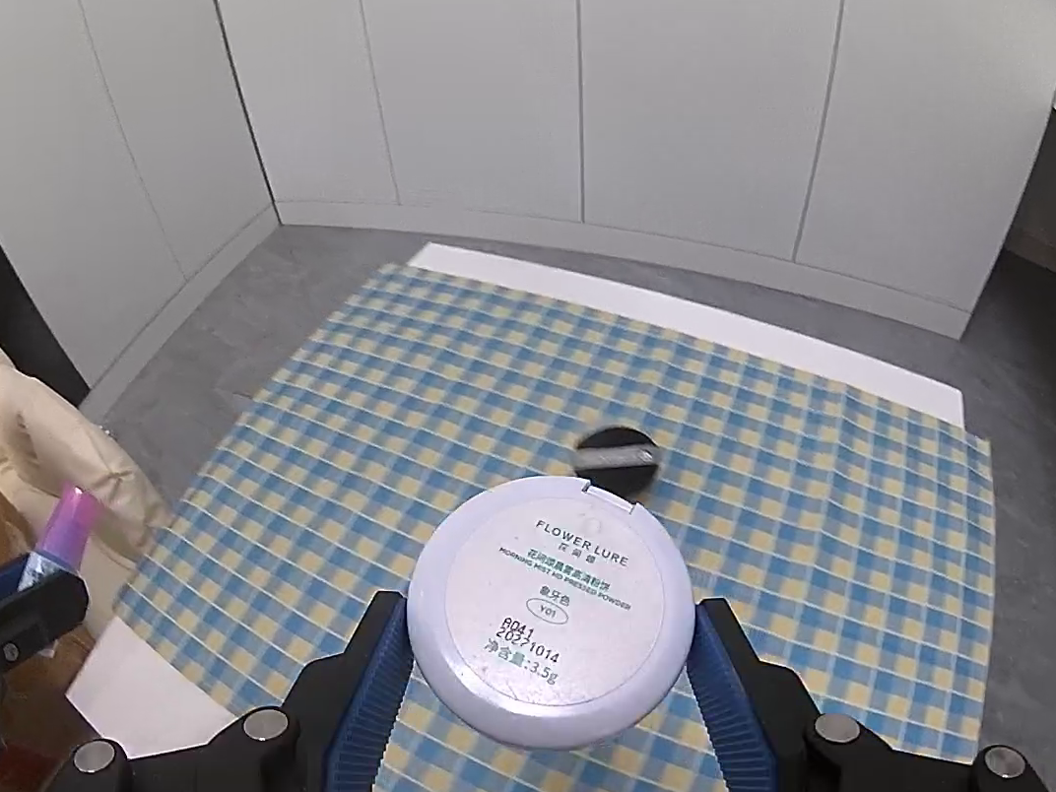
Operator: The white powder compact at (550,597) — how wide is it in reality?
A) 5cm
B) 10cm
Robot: A) 5cm
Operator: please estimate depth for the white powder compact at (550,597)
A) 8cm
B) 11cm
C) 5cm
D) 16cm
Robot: B) 11cm
